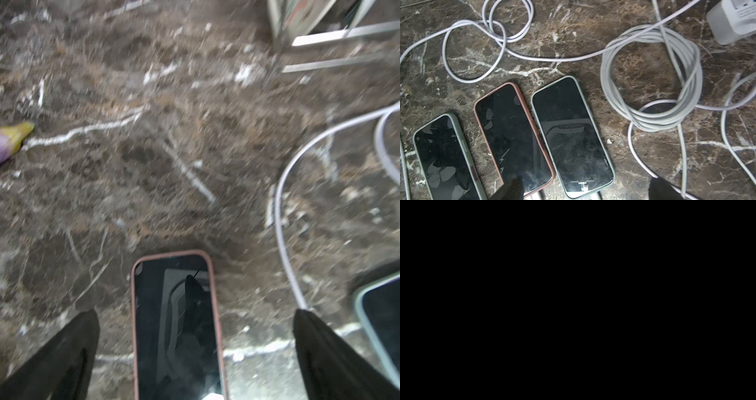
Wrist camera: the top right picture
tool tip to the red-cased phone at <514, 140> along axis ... 4.7 inches
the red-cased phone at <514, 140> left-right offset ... left 4.0 inches
